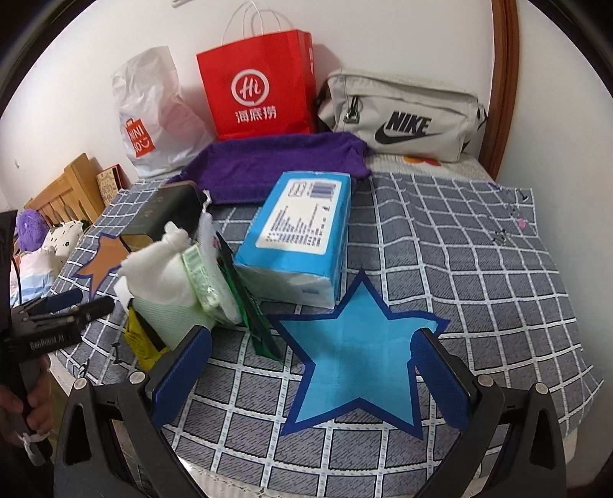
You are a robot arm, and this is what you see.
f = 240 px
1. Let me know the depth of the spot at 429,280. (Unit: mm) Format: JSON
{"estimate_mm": 217}
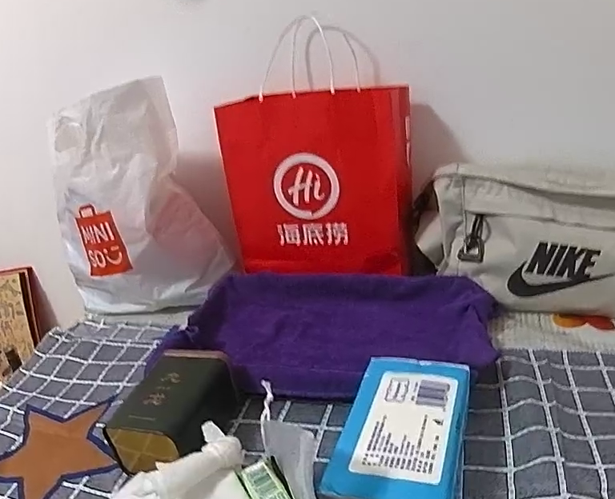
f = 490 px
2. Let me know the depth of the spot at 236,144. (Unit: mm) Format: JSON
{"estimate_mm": 635}
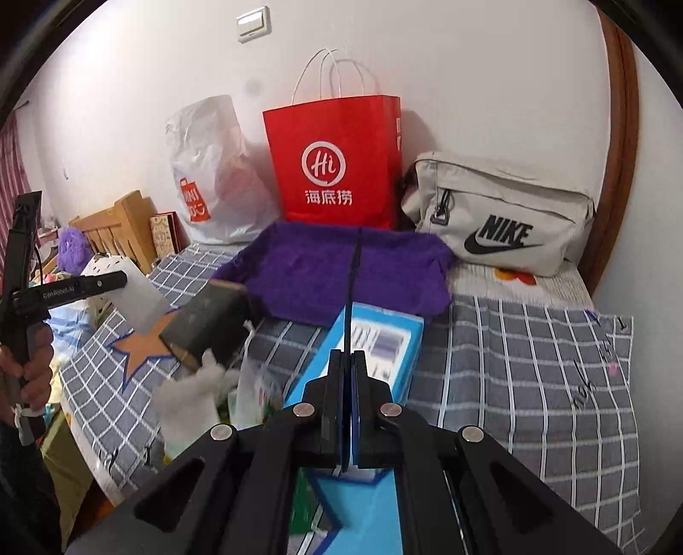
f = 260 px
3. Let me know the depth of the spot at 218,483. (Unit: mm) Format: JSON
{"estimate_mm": 45}
